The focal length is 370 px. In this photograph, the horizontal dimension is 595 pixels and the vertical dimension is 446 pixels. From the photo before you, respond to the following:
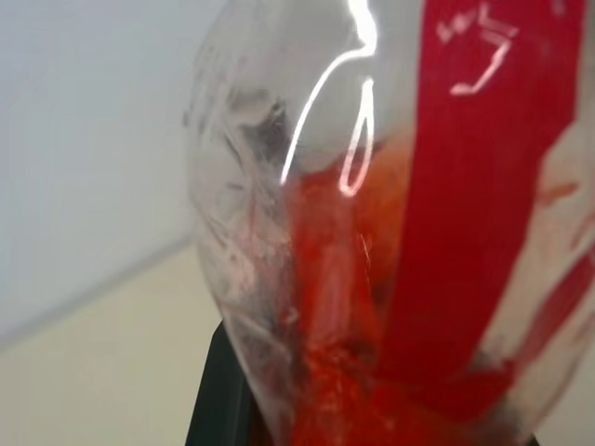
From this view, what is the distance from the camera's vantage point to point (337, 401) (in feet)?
0.233

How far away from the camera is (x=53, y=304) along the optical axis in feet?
1.549

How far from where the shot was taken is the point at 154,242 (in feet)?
1.609

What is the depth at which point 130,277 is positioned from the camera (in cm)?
49.8

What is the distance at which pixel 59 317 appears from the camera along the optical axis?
48.3 centimetres

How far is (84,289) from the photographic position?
48.0cm

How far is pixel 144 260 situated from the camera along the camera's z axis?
0.495 m
